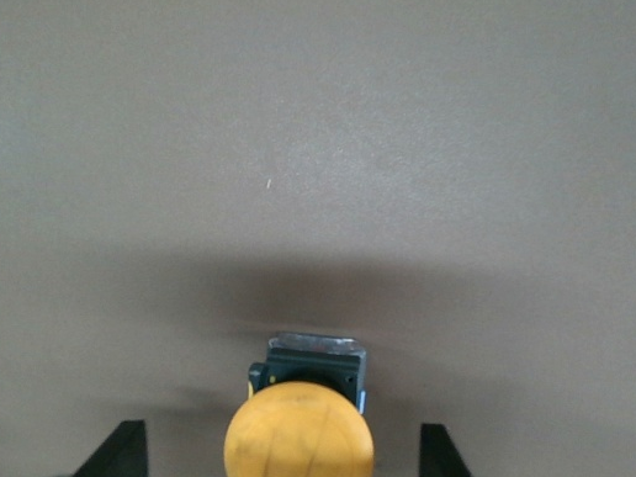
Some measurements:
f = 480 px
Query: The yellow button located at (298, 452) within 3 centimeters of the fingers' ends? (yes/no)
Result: No.
